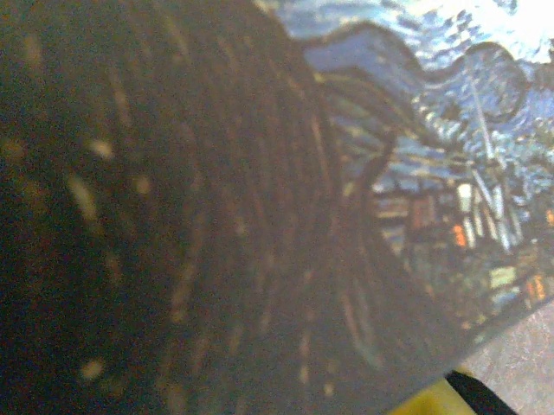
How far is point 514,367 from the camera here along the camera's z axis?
0.205m

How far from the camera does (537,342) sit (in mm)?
233

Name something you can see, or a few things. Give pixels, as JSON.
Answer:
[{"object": "tin", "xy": [415, 173]}]
